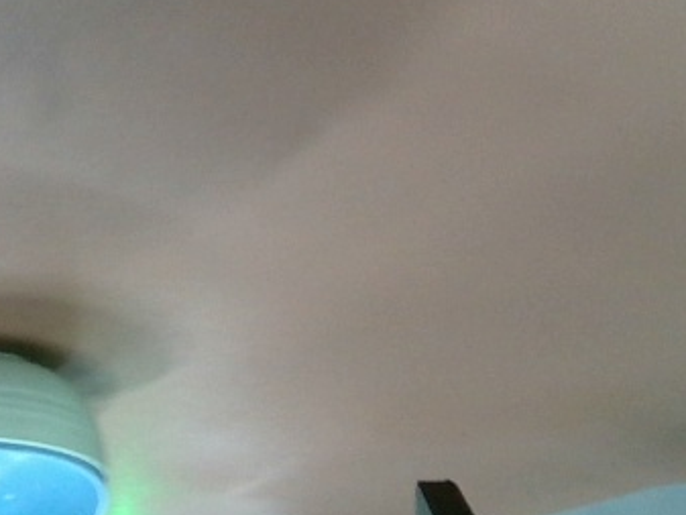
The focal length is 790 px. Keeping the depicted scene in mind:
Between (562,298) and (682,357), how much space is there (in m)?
0.134

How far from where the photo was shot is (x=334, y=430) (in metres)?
0.543

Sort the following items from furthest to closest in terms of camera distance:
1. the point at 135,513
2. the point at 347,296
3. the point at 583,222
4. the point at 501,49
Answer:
the point at 135,513
the point at 347,296
the point at 583,222
the point at 501,49

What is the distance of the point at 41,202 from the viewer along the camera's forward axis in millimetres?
282

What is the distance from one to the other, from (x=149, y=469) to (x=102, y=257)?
0.310 meters

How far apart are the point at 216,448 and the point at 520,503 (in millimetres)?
366

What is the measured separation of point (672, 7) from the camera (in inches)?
9.43

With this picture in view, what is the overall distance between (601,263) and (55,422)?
0.260 metres

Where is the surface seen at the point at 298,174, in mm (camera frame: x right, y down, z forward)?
(-17, -31, 288)

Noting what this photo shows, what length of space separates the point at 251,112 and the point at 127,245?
0.308ft

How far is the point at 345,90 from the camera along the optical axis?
0.824ft

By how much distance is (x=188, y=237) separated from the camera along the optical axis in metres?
0.315

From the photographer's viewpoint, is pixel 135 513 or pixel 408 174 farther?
pixel 135 513

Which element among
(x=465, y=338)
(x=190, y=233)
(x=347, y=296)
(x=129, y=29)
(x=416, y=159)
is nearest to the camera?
(x=129, y=29)

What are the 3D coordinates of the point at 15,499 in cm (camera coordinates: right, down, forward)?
(-18.7, 13.9, 43.8)

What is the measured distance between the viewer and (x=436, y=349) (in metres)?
0.443

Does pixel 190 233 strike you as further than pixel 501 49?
Yes

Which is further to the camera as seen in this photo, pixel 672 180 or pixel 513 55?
pixel 672 180

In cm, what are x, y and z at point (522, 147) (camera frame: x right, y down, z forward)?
(6.3, -4.0, 29.0)

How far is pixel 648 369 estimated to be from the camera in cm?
50.5

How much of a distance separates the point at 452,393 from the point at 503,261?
0.164m

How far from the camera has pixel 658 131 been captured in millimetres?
292

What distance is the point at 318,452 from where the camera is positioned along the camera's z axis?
586mm
